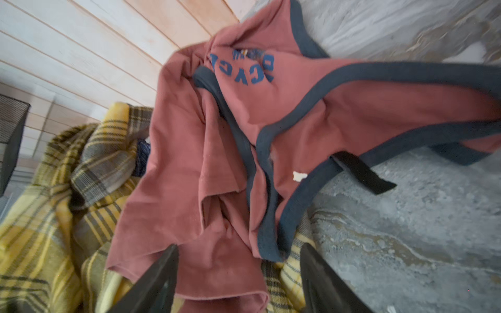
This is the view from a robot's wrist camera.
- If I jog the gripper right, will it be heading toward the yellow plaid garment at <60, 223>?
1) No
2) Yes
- 1) No
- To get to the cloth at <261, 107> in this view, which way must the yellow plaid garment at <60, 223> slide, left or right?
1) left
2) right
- 2) right
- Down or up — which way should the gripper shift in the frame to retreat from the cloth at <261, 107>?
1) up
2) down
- 2) down
